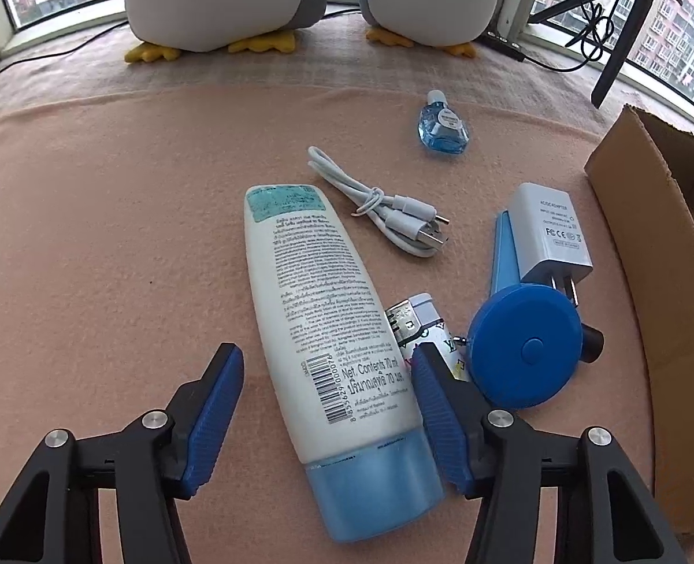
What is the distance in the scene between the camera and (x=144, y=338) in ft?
0.413

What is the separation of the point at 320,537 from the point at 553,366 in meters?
0.104

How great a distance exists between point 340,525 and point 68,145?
253mm

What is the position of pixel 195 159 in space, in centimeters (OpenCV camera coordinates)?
(-8.0, -6.4, 16.7)

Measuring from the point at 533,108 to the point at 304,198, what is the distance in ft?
0.706

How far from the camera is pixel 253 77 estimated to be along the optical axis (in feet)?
0.679

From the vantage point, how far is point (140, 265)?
0.139m

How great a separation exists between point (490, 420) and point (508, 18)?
0.377 metres

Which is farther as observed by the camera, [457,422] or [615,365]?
[615,365]

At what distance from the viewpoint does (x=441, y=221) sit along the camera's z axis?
0.152m

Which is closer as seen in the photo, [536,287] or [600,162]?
[536,287]

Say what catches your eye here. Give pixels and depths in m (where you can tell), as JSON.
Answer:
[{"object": "tripod", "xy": [626, 43]}, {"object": "white power adapter", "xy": [552, 235], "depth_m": 0.136}, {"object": "box", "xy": [682, 290]}, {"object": "small blue bottle", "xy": [442, 131], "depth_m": 0.173}, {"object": "blue round tape measure", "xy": [526, 345], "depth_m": 0.115}, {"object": "small lighter", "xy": [416, 322], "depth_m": 0.131}]

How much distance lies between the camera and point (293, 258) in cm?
12.3

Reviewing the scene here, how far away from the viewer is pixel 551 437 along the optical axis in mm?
73

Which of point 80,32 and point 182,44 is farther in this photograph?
point 80,32

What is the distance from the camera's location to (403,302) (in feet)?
0.442

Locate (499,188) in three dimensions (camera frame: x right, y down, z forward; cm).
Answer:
(8.5, -5.1, 18.0)

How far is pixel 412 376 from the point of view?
11.1 centimetres
